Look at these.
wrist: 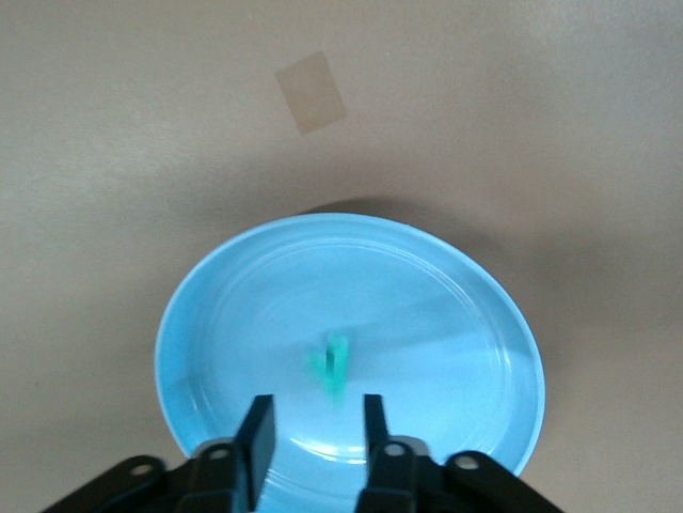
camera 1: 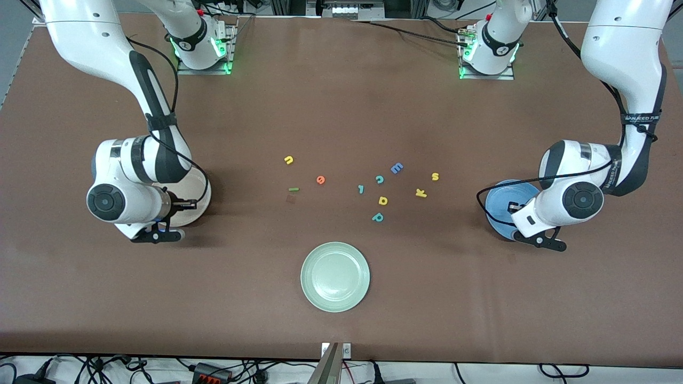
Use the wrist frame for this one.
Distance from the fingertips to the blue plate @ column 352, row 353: 5.9 cm.
